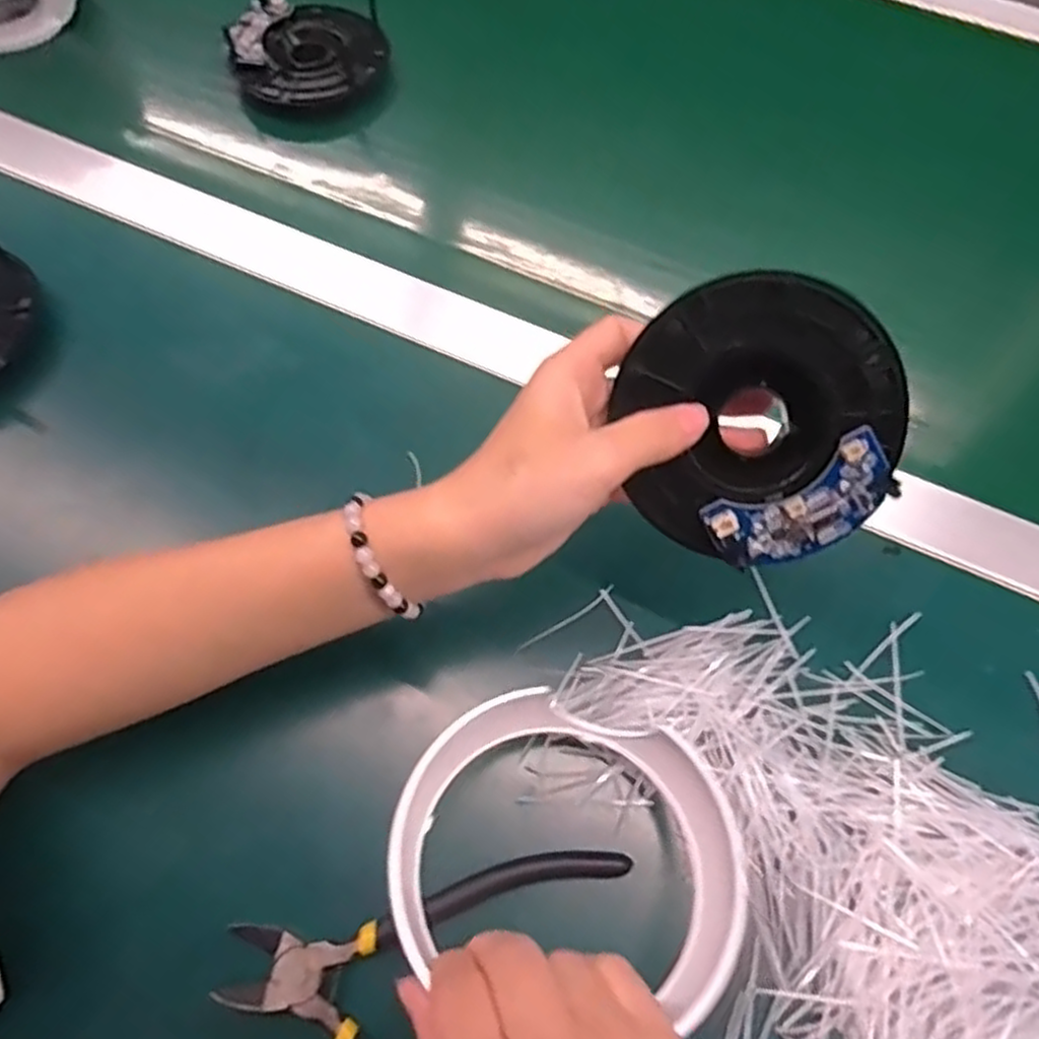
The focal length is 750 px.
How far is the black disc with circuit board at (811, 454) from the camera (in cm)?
27.2
